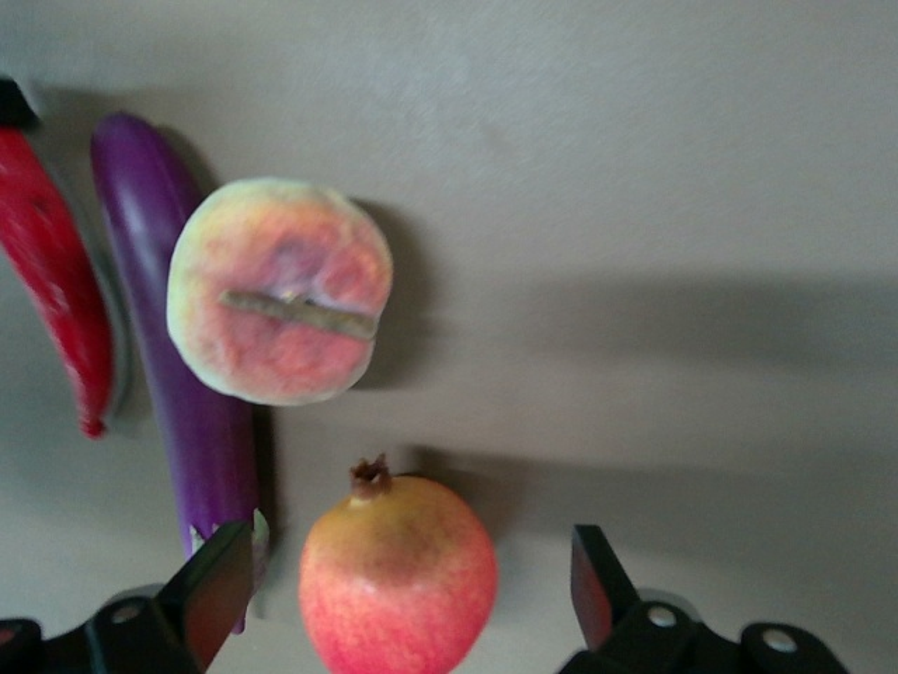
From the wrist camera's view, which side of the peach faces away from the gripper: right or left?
left
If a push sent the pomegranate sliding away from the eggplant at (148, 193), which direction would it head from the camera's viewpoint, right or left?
right
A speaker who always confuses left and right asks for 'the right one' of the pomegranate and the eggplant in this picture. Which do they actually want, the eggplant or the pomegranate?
the eggplant
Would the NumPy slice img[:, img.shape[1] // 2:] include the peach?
no
